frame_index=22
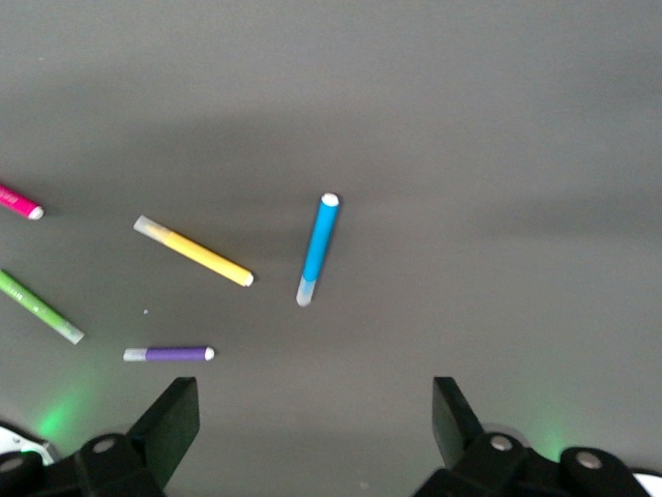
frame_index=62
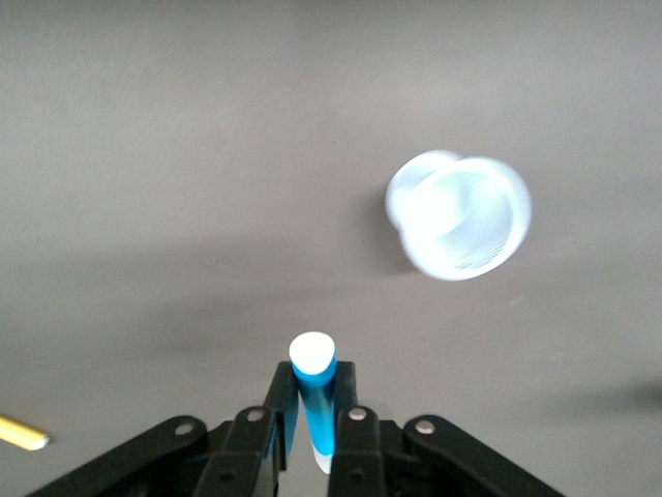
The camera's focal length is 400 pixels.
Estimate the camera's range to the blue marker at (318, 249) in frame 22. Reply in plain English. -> It's about 39.0 cm away.
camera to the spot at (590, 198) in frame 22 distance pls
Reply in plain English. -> Its depth is about 32.8 cm.
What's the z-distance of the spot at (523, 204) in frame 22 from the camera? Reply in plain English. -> Around 34.0 cm.
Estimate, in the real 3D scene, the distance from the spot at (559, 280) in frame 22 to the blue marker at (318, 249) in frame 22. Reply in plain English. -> Somewhere around 23.2 cm.
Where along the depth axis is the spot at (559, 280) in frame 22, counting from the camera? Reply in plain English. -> Depth: 37.6 cm.
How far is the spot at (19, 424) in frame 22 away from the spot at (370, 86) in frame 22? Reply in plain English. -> roughly 85.5 cm
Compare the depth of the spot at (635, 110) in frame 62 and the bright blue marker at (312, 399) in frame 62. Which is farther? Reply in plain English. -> Farther: the spot at (635, 110) in frame 62
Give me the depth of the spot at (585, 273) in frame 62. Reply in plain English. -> Its depth is about 41.5 cm.
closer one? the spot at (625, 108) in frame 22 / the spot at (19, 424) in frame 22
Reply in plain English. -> That would be the spot at (625, 108) in frame 22.
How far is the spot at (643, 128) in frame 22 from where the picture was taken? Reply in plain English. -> The spot at (643, 128) in frame 22 sits about 29.3 cm away.
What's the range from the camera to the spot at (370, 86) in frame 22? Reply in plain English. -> 30.8 cm.
